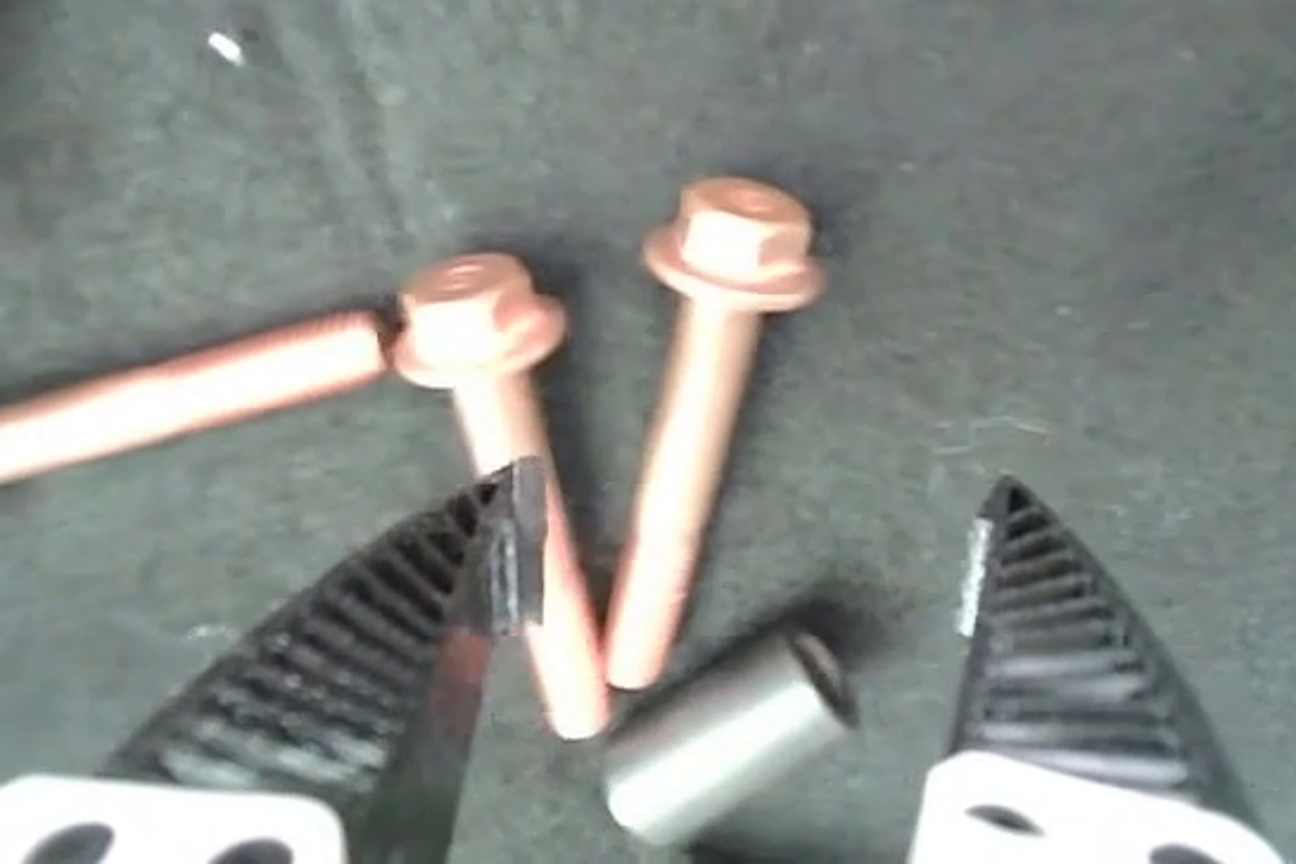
how long is the grey sleeve actually, not in the image
(Unit: centimeters)
4.1 centimetres
Depth to the grey sleeve, please. (Unit: centimeters)
15.4 centimetres
